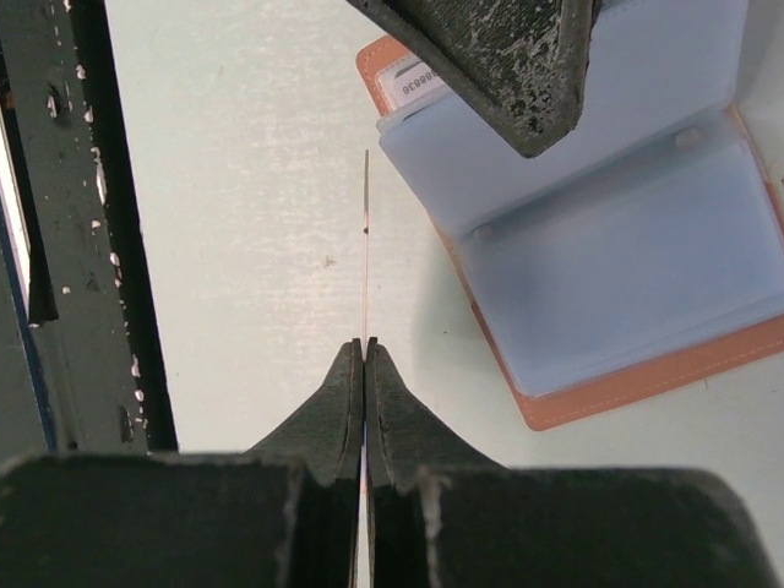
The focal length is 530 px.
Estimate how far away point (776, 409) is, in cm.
18.7
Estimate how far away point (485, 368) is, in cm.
21.1
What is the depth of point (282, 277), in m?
0.224
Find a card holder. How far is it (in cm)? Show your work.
Location: (615, 238)
Edges: (444, 238), (759, 164)
Apparent size = √((759 − 444)² + (238 − 164)²) = 324 px
Actual size ≈ 10.2 cm
Depth = focal length × actual size ÷ apparent size = 530 × 10.2 ÷ 324 = 16.7 cm
